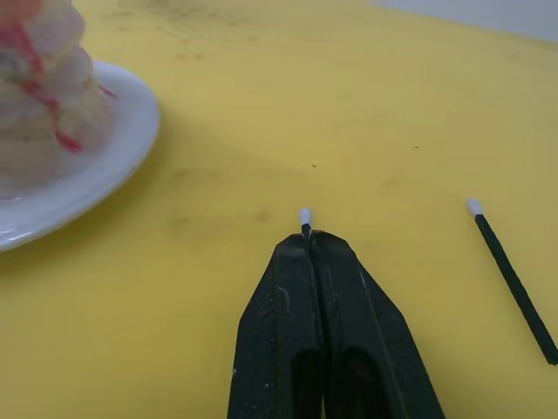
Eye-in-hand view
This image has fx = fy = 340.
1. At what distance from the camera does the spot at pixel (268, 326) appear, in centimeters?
~6cm.
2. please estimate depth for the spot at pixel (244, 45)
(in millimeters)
~226mm.
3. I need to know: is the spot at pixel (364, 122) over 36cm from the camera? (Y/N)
N.
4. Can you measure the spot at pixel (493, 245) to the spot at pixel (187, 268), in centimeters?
~10cm.
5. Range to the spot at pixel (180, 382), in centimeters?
~8cm.
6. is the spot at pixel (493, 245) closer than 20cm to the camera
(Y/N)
Y.
